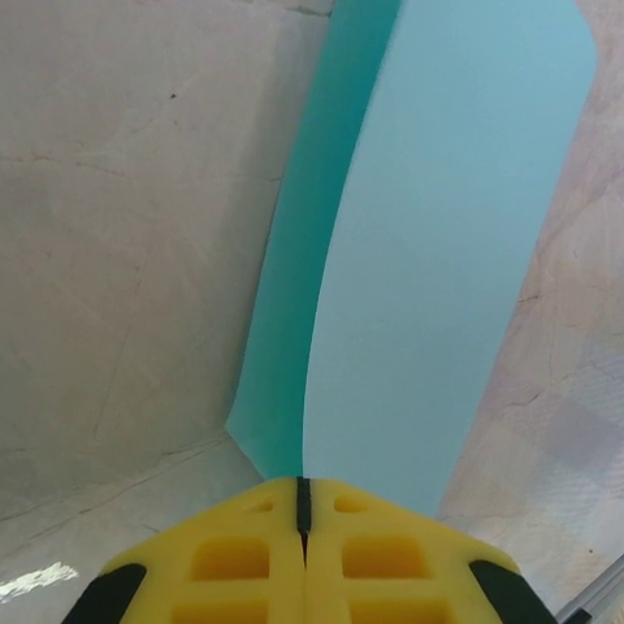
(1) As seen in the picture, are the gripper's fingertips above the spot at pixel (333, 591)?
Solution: Yes.
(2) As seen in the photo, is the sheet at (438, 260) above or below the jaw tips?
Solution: The sheet at (438, 260) appears above the jaw tips in the photo.
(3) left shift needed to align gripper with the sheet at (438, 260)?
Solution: No.
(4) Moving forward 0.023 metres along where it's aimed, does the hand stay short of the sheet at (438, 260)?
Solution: Yes.
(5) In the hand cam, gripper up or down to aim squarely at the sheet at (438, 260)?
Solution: Go up.
